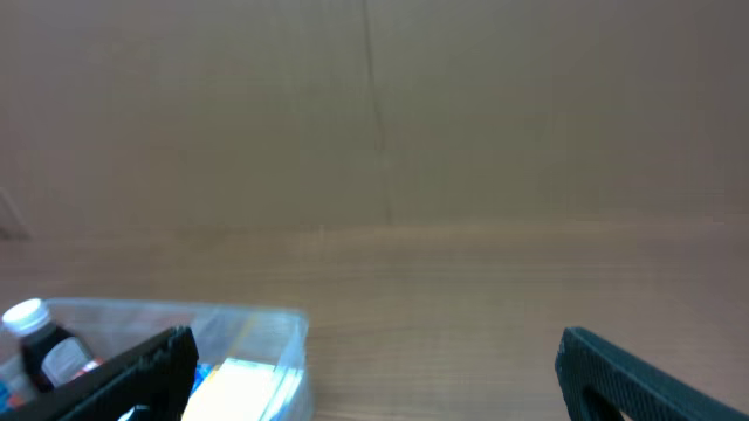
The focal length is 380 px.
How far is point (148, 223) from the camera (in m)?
0.766
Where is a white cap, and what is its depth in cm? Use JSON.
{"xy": [27, 317], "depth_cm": 36.1}
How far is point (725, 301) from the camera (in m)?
0.398
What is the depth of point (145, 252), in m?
0.711
